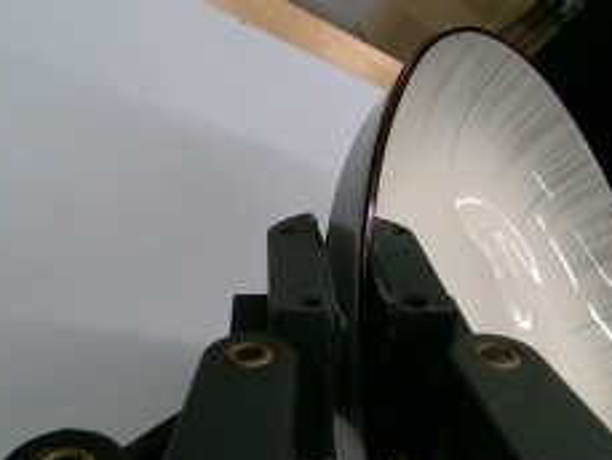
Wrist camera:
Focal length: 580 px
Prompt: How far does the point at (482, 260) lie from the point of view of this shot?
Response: approximately 20.3 cm

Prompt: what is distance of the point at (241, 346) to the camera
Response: approximately 7.5 cm

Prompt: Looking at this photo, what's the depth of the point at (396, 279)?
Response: approximately 8.8 cm

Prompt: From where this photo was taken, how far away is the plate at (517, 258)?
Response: approximately 21.1 cm

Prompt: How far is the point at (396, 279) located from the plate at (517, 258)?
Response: approximately 13.7 cm

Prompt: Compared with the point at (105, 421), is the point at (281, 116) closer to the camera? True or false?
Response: false

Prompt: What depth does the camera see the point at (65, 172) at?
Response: approximately 21.5 cm

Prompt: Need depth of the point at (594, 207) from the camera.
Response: approximately 22.0 cm

